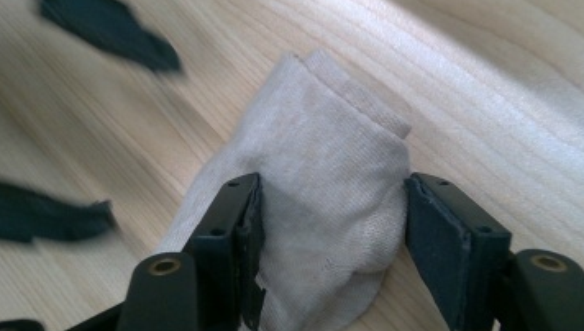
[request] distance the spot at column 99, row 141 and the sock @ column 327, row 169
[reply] 10.3 cm
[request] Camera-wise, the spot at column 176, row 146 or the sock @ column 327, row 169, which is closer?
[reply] the sock @ column 327, row 169
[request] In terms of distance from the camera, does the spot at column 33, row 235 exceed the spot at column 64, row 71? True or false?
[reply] false
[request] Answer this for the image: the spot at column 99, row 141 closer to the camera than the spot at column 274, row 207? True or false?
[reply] false
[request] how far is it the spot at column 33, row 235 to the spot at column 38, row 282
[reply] 6.7 cm
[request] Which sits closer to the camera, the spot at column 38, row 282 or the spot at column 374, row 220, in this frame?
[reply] the spot at column 374, row 220
